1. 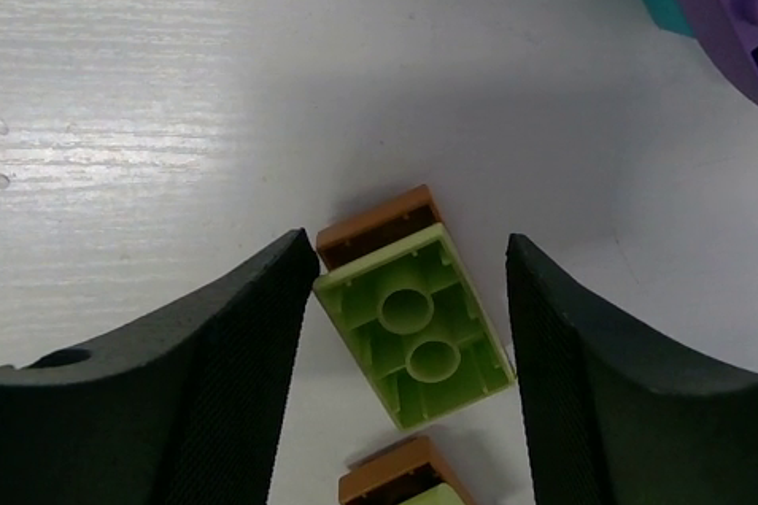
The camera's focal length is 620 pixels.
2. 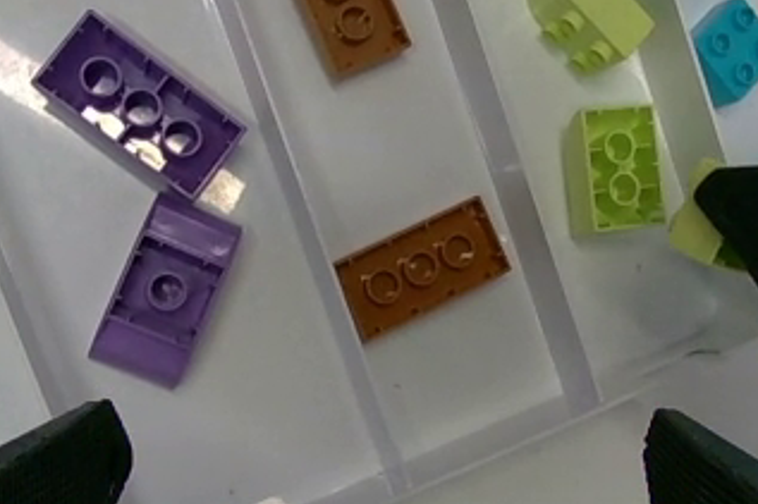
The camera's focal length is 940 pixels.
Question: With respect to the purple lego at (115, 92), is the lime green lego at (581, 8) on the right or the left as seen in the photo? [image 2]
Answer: right

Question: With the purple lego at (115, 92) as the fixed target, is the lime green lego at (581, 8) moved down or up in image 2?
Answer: down

